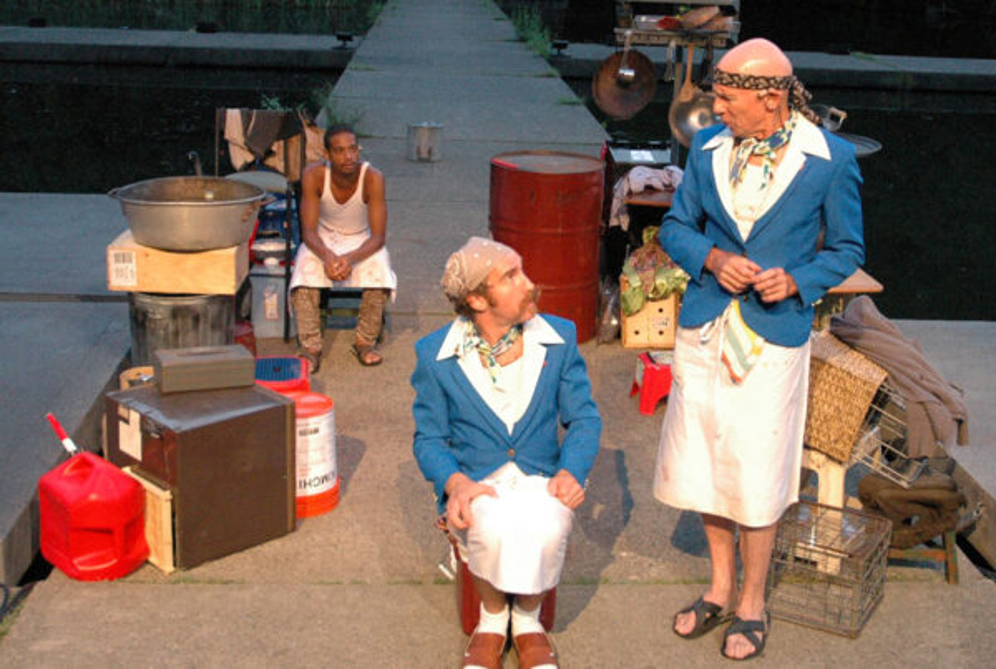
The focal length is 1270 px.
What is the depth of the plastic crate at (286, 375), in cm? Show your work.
Edge pixels: (254, 375), (310, 375)
Physical span ≈ 23.5 cm
Span in the image = 310 - 254 = 56 px
Distance = focal length · physical span / span in the image = 1270 · 23.5 / 56 = 532.9 cm
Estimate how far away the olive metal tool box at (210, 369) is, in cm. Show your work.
Edge pixels: (153, 372), (255, 365)
Physical span ≈ 38.1 cm
Span in the image = √((255 - 153)² + (372 - 365)²) = 102 px
Distance = focal length · physical span / span in the image = 1270 · 38.1 / 102 = 474.4 cm
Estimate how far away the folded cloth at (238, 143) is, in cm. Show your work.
Edge pixels: (227, 108), (243, 168)
Physical span ≈ 37.0 cm
Span in the image = √((243 - 227)² + (168 - 108)²) = 62 px
Distance = focal length · physical span / span in the image = 1270 · 37.0 / 62 = 757.9 cm
